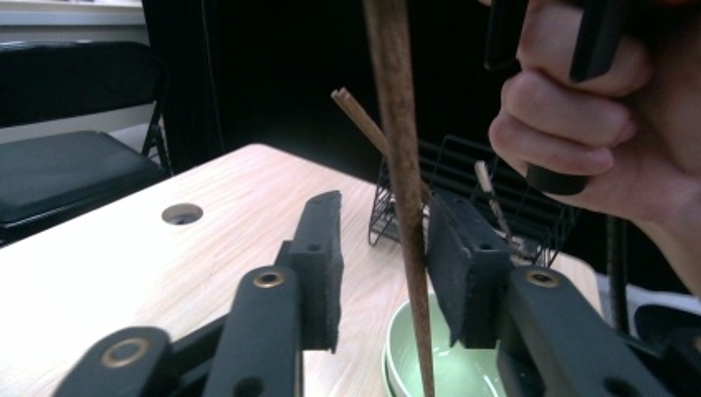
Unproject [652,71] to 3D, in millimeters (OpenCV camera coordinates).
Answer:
(104, -43, 122)

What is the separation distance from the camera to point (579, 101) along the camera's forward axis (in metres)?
0.128

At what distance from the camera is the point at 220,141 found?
4.985 ft

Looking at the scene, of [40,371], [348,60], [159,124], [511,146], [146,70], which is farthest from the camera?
[348,60]

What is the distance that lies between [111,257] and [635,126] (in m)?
0.450

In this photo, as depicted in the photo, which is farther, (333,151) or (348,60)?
(333,151)

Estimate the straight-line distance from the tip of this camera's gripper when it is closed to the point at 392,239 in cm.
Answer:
37.8

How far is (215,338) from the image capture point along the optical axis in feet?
0.221

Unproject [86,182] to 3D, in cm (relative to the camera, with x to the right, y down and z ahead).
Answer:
(-64.6, -3.6, 87.2)

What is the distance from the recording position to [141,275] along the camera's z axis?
36.7 cm

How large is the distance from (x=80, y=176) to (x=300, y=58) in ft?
2.461

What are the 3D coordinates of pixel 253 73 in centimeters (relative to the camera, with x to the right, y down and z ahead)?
(-36.3, -46.9, 135.0)

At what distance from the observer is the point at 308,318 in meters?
0.077

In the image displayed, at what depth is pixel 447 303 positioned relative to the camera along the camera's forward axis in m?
0.088

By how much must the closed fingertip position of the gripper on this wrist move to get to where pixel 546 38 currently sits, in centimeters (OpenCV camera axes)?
(5.6, -6.1, 0.9)

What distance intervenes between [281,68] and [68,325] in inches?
44.77

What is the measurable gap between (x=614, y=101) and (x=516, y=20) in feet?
0.154

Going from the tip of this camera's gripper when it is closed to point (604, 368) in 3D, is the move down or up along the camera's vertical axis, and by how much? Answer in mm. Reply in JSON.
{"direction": "down", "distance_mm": 17}

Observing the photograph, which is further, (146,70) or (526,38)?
(146,70)

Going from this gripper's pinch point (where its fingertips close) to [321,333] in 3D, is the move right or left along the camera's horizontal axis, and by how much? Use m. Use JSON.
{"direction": "left", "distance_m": 0.017}

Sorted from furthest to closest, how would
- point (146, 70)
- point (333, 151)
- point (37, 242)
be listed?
point (333, 151) > point (146, 70) > point (37, 242)

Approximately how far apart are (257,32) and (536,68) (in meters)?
1.325

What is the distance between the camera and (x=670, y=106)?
0.135 meters

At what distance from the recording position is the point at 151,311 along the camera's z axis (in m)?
0.332

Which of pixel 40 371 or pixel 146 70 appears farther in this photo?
pixel 146 70

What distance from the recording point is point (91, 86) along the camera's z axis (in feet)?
2.524

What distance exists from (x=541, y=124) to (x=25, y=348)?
1.292ft
